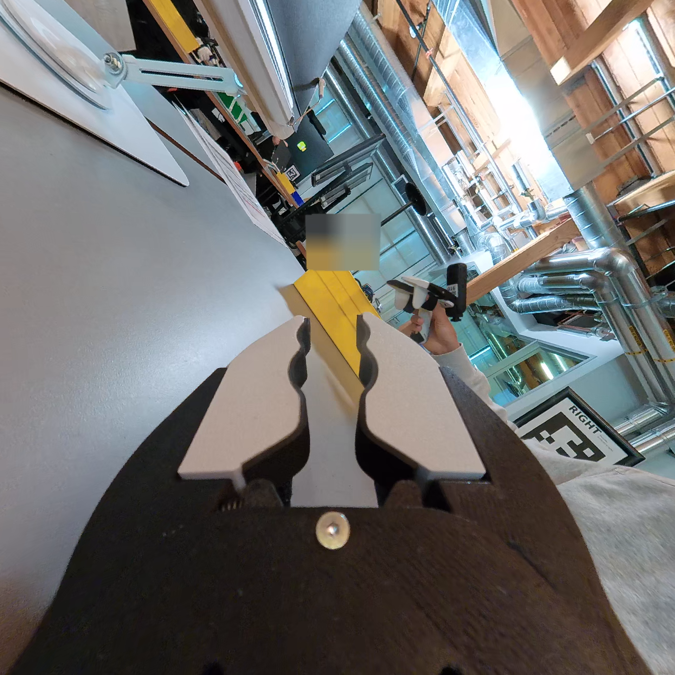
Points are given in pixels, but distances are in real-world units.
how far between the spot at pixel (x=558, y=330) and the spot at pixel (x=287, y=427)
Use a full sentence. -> From the spot at pixel (x=558, y=330) to the spot at pixel (x=287, y=427) it is 478.0 cm.
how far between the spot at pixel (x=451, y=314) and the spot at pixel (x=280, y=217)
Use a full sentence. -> From the spot at pixel (x=451, y=314) to the spot at pixel (x=280, y=217) it is 325.6 cm.
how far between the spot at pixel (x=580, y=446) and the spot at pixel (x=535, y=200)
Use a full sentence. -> From the spot at pixel (x=580, y=446) to the spot at pixel (x=535, y=200) it is 269.2 cm.
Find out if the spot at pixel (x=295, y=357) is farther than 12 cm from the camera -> Nope
